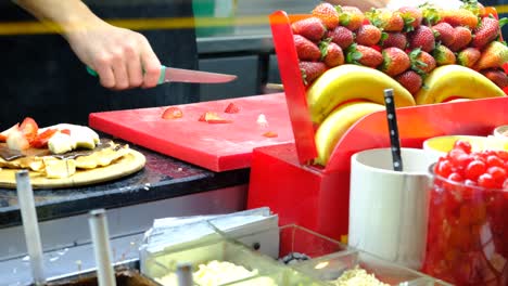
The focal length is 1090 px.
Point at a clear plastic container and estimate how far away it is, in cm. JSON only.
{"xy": [306, 243], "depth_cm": 130.2}
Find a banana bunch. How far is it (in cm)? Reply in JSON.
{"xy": [347, 102], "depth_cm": 138.8}
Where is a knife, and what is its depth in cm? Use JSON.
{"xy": [186, 76], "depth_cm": 171.8}
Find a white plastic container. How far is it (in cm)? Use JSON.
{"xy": [390, 205], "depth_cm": 123.5}
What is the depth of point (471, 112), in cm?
143.2
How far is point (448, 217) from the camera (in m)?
1.168
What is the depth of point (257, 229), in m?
1.308
